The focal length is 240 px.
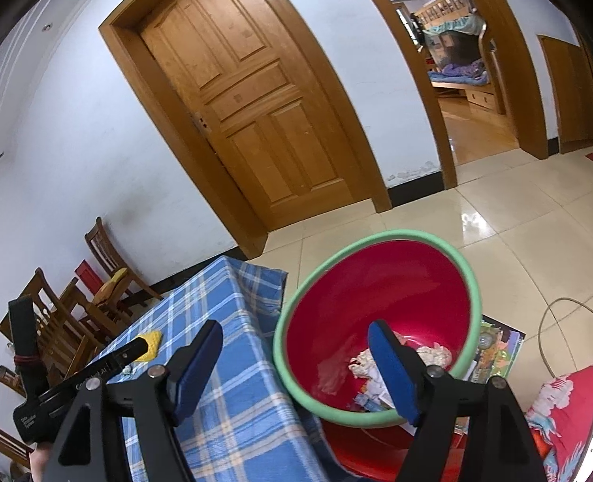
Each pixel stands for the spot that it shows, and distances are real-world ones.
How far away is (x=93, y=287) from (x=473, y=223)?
3016mm

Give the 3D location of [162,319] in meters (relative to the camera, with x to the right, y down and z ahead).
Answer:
(-0.268, 0.152, 0.414)

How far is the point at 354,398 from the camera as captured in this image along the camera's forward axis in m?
0.342

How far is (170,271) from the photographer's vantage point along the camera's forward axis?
5.886 ft

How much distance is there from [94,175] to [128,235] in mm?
578

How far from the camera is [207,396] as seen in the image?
0.726 ft

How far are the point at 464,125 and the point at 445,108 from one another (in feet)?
3.324

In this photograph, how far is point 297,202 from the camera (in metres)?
1.622

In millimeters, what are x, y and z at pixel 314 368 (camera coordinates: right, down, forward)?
(26, 182, 313)

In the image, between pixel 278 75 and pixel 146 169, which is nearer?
pixel 278 75

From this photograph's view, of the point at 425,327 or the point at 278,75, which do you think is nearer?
the point at 425,327

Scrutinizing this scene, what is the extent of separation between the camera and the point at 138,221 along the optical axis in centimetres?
153.3

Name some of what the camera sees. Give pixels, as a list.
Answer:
- red floral cushion (570,416)
- picture book (495,349)
- cable (540,332)

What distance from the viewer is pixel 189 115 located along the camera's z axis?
4.263 ft

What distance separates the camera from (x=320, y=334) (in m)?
0.352

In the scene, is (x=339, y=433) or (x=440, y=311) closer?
(x=339, y=433)

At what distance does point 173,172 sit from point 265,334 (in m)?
1.323

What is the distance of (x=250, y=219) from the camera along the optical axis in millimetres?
1643
